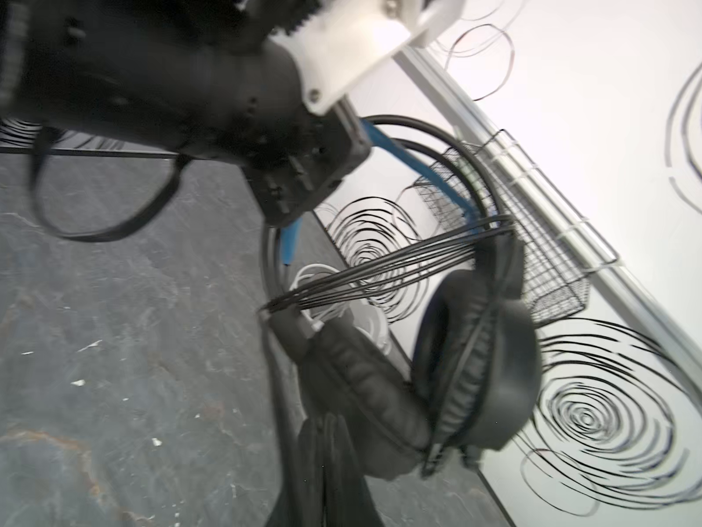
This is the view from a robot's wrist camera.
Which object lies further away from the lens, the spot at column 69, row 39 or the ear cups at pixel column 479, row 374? The more distant is the ear cups at pixel column 479, row 374.
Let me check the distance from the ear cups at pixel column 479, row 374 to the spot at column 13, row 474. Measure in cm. approx 44.4cm
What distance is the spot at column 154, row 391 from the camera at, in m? 0.375m from the camera.
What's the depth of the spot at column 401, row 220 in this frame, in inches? It's roughly 28.7in from the lens.
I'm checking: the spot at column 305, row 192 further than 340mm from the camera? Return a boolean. false
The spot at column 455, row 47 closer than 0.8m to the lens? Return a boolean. true
